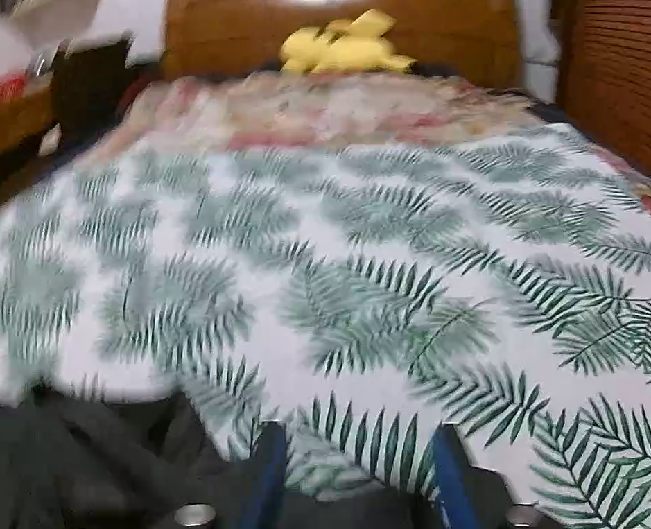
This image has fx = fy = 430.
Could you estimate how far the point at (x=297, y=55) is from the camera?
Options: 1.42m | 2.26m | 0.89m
1.42m
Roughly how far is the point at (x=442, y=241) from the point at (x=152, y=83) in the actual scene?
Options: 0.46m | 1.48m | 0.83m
1.48m
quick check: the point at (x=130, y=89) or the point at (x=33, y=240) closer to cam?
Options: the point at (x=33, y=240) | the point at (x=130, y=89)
the point at (x=33, y=240)
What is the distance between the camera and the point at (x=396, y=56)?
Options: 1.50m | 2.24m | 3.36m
1.50m
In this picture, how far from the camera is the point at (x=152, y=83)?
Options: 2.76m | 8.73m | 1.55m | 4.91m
1.55m
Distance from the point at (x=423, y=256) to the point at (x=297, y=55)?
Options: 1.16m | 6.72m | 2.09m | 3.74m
1.16m
